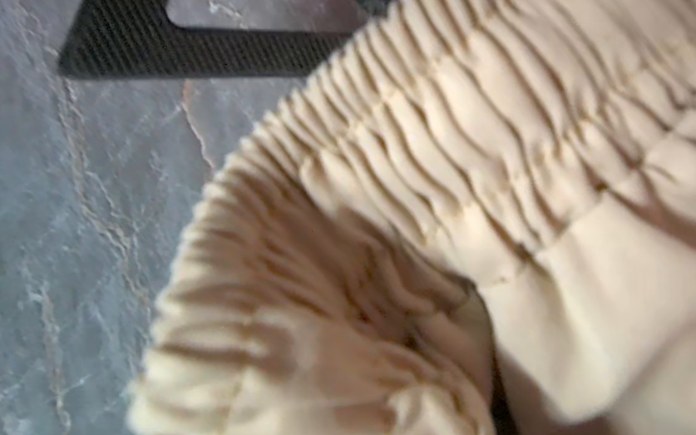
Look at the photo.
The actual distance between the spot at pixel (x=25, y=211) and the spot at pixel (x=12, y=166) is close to 0.02 meters.
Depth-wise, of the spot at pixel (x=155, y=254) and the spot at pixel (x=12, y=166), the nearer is the spot at pixel (x=155, y=254).
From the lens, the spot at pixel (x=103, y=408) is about 0.17 meters away.
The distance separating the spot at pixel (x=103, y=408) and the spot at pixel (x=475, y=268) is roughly 0.11 meters.
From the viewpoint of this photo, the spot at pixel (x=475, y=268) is 0.10 meters away.
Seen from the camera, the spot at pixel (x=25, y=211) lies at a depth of 0.20 meters.
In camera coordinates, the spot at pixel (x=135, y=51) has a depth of 0.12 meters.
